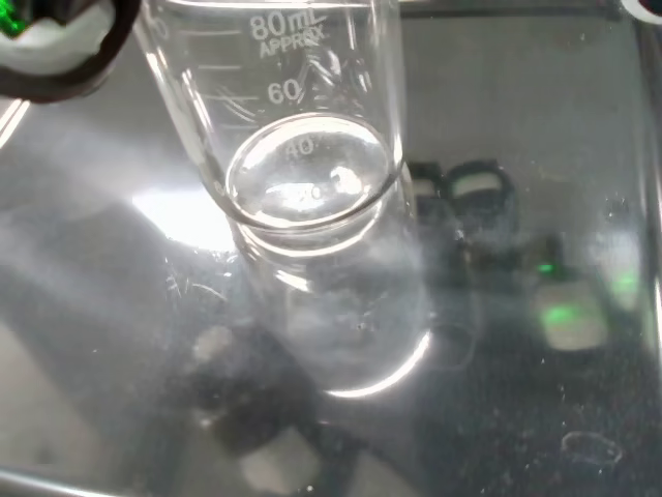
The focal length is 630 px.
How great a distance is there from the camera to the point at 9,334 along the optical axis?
0.144 meters

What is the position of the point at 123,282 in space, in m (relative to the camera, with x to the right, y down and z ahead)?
(-0.049, 0.008, 0.148)

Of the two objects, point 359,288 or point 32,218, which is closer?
point 359,288

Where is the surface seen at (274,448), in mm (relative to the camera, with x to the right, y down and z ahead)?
(-11, 37, 119)

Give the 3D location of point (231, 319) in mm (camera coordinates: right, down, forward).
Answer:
(-22, 15, 137)

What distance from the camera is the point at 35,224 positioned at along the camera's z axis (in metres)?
0.164

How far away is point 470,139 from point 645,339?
2.45 inches

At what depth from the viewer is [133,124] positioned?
0.181m

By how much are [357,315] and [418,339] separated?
14 mm

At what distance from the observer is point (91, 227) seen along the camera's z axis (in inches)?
6.29

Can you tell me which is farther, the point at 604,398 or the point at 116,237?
the point at 116,237

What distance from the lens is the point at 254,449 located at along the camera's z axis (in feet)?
0.391

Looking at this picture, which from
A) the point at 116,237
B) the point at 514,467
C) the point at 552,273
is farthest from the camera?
the point at 116,237

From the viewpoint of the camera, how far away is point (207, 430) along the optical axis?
0.123m

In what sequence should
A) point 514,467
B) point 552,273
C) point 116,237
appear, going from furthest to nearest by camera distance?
point 116,237, point 552,273, point 514,467

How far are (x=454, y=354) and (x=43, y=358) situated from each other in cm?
8.8

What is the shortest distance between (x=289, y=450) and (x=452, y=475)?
3.0 centimetres

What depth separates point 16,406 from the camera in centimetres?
13.3

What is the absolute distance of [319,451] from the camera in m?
0.117

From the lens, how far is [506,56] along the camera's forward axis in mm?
170

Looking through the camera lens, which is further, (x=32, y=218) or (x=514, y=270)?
(x=32, y=218)

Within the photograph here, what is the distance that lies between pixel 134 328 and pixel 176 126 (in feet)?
0.208
